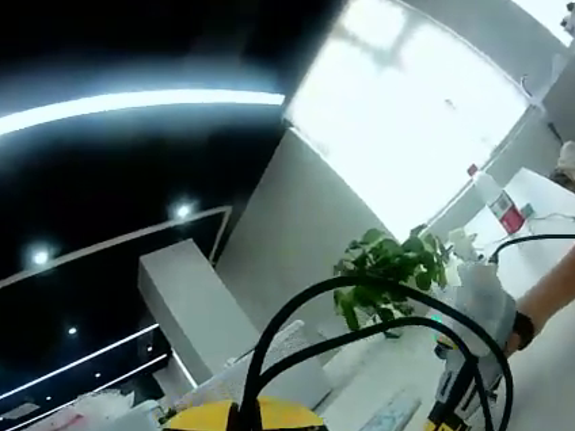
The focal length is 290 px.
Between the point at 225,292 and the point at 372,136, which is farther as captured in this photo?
the point at 225,292

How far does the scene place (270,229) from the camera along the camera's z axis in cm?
362.0

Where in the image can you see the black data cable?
[355,282]

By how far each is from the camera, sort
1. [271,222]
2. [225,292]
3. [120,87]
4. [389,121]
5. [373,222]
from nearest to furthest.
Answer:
[120,87] → [389,121] → [373,222] → [225,292] → [271,222]

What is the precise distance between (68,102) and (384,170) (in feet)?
8.091

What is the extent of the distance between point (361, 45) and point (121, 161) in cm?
242.9

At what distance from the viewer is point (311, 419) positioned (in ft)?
0.244

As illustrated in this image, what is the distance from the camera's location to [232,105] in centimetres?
263.0

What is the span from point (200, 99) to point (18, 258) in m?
2.328

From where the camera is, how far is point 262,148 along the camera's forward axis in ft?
11.018

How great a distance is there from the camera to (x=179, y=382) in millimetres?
4193

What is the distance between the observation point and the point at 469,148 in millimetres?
1923

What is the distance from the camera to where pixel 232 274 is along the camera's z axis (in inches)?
173.67

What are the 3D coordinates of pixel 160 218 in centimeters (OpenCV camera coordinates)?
(-146.0, 1.0, 309.5)

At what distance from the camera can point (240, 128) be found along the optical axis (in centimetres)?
292.6

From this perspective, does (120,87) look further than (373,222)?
No

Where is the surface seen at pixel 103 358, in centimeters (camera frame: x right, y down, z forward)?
(-331.4, 253.3, 393.0)

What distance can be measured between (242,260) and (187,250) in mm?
1029
